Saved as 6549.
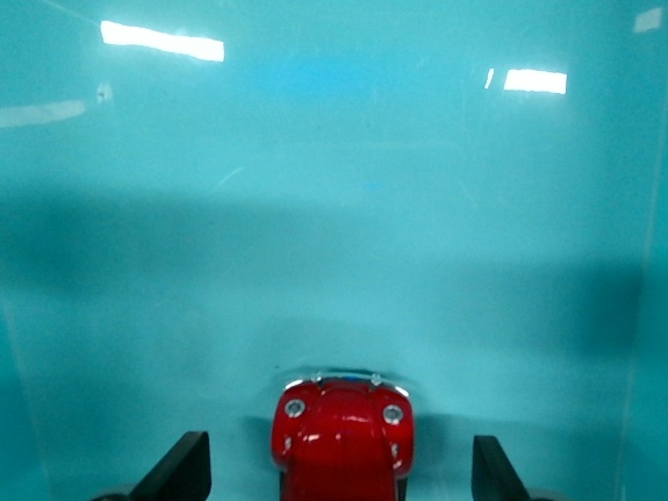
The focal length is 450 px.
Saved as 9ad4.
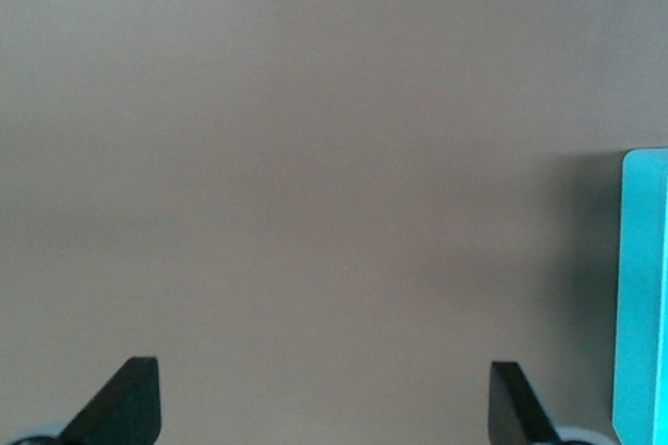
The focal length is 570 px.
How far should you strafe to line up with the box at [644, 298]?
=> About 26.3 cm to the right.
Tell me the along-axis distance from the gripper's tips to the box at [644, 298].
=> 32.6 cm in the pointing direction.
